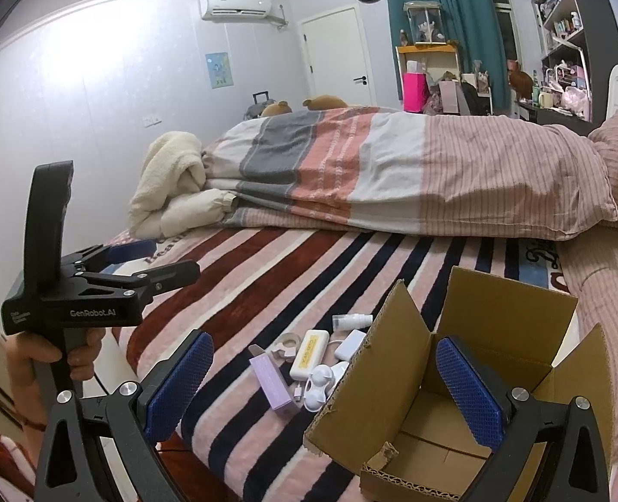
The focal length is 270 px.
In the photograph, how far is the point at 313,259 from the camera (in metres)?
0.56

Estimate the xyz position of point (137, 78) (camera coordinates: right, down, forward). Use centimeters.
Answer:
(-149.7, -148.9, 156.5)

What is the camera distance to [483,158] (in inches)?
16.90

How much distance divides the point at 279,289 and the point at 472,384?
436mm

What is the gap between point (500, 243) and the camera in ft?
1.56

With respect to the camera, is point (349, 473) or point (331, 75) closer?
point (349, 473)

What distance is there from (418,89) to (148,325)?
2.67 meters

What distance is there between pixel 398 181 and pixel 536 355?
435mm

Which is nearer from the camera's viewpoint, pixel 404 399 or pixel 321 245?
pixel 404 399

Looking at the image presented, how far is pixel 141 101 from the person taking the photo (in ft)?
5.50

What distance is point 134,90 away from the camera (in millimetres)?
1593

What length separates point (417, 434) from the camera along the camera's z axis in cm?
22.2

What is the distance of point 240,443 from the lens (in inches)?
10.00

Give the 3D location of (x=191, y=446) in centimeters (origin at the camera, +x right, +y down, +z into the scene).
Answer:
(-16.0, 25.5, 25.5)

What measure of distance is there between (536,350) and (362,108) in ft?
2.41

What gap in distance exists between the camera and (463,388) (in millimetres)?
79

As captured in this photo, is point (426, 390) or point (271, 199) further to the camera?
point (271, 199)
